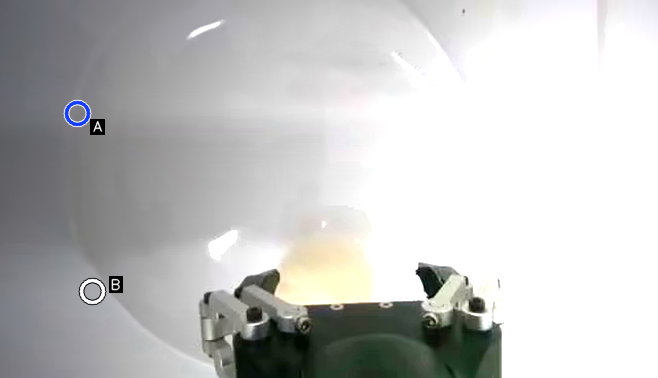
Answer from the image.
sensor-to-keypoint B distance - 24.9 centimeters
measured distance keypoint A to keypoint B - 13.1 centimeters
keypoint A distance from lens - 24.2 centimeters
